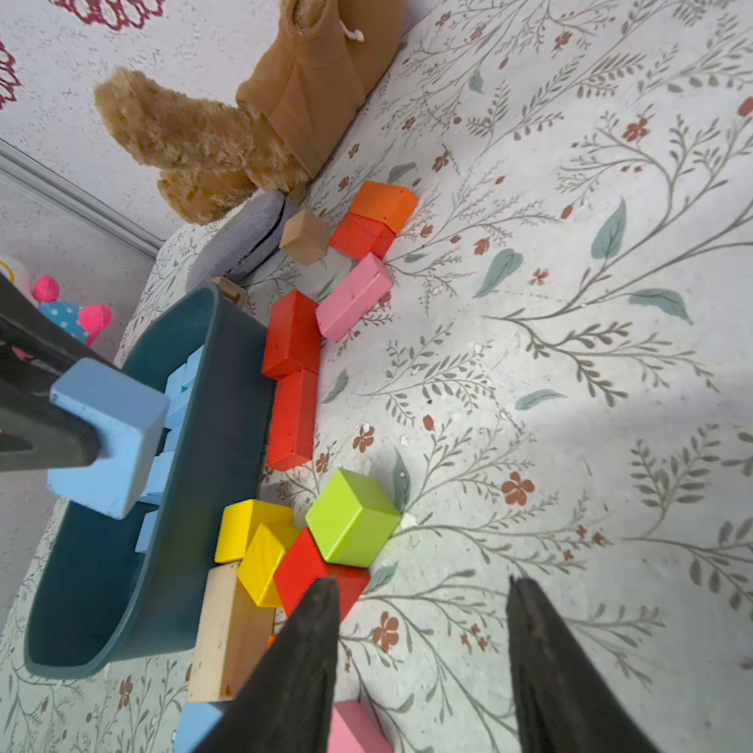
Relative to my fingers, the red cube @ 292,341 is on my left.
In the photo, the blue block @ 95,391 is found to the left of the gripper.
The remaining forward travel before the fingers are even with the blue block @ 95,391 is 0.049 metres.
Projected onto the approach axis, the distance from the fingertips to the red cube @ 292,341 comes to 0.215 metres.
